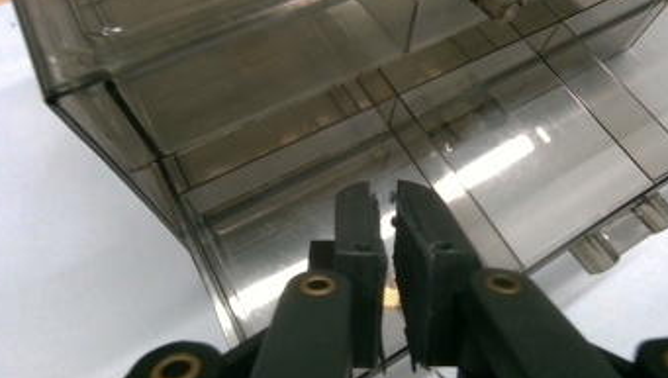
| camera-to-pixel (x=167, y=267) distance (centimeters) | 16.6 |
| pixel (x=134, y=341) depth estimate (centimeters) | 15.3 |
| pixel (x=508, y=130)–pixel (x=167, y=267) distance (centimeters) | 16.1 |
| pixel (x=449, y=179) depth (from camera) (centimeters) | 18.6 |
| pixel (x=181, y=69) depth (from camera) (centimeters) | 8.4 |
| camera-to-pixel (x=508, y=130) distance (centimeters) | 19.9 |
